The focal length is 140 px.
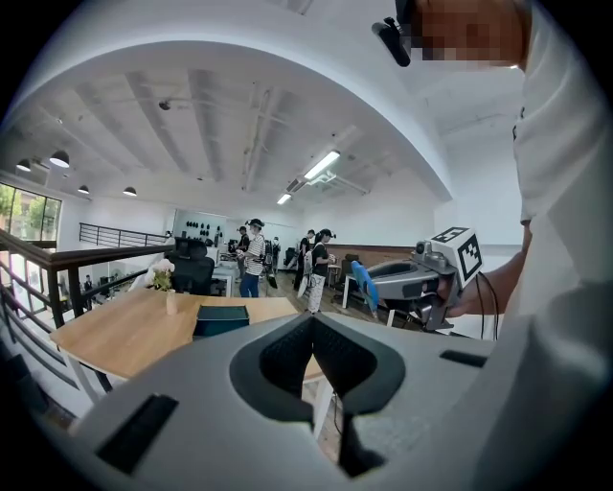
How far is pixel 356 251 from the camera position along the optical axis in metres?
3.728

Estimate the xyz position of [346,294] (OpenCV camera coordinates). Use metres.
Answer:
(0.807, 1.096, 2.886)

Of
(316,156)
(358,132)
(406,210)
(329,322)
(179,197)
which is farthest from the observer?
(179,197)

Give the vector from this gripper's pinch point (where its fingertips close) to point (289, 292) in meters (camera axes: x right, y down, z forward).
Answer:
(-0.483, 1.269, 3.561)

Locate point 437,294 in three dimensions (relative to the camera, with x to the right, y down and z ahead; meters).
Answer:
(0.187, 0.076, 0.161)

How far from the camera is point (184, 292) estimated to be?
3.628ft

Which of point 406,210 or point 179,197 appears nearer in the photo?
point 406,210

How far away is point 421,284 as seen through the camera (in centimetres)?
15.6

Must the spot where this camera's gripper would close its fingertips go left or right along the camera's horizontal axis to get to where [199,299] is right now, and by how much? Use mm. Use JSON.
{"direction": "left", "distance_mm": 753}

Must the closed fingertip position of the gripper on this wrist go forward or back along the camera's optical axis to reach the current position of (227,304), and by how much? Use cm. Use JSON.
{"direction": "forward", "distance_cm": 75.6}

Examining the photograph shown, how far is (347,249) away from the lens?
13.364 ft

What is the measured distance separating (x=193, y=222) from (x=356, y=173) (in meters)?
6.511

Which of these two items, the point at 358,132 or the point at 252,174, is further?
the point at 252,174

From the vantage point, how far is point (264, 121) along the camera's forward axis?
84.61 inches

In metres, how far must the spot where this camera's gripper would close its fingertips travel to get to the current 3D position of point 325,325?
0.020

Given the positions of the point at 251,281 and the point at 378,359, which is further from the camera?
the point at 251,281

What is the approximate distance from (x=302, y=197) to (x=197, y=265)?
5036 millimetres

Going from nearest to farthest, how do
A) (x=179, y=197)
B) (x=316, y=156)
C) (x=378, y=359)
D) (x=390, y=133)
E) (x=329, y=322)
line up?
1. (x=378, y=359)
2. (x=329, y=322)
3. (x=390, y=133)
4. (x=316, y=156)
5. (x=179, y=197)

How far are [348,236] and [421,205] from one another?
2113 mm

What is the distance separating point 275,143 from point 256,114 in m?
1.079

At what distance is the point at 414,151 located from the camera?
1.010m

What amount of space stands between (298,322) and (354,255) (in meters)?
3.689

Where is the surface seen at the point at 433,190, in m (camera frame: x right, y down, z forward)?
(1.722, -0.720, 1.552)

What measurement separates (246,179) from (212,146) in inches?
63.00

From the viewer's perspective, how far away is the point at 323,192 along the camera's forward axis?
15.284 ft

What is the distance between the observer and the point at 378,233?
3.155 m

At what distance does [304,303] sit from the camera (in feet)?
9.998
